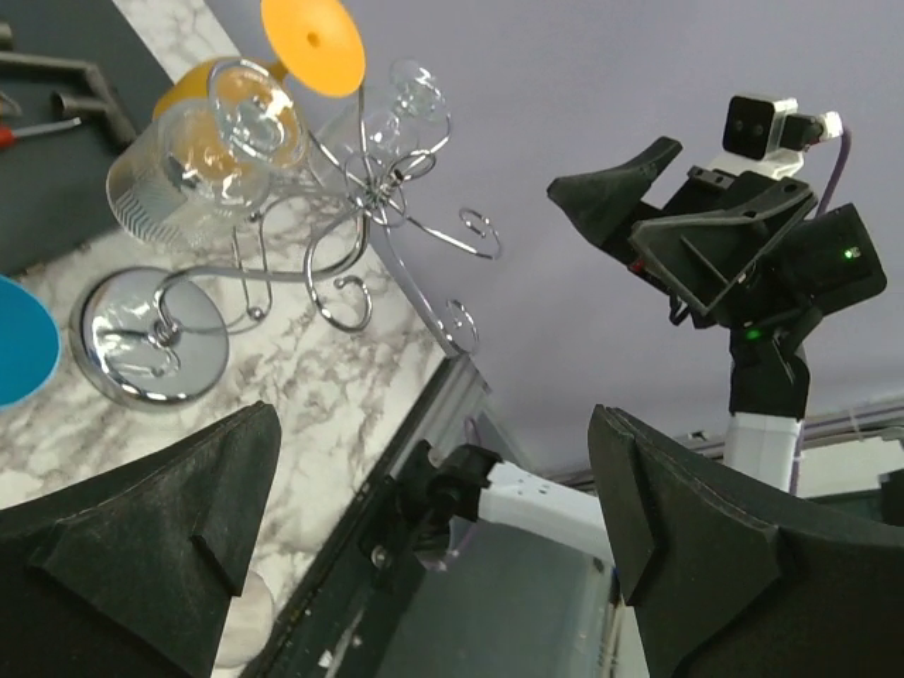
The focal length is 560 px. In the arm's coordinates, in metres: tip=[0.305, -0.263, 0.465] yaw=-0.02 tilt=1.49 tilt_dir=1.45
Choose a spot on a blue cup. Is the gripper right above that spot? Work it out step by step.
Blue cup: pixel (30, 335)
Going straight down, the gripper lands: left of the image
Offset right in the image ≈ -0.053 m (as if seen from straight overhead; perspective puts the point's pixel right of the landing spot)
Offset up in the image ≈ 0.125 m
Image right, in the arm's axes = (cos(yaw), sin(yaw)) = (cos(-0.02), sin(-0.02)) = (1.000, -0.020)
Image up, in the arm's axes = (-sin(yaw), cos(yaw)) = (0.020, 1.000)
Move = offset right × image right + offset up × image up = -0.053 × (1.000, -0.020) + 0.125 × (0.020, 1.000) = (-0.050, 0.126) m
Target = tip + move = (0.305, -0.263) + (-0.050, 0.126) = (0.255, -0.137) m
Length of the move = √((-0.050)² + 0.126²) = 0.136 m
Lined up (within 0.02 m)? 0.136 ≥ 0.02, so no
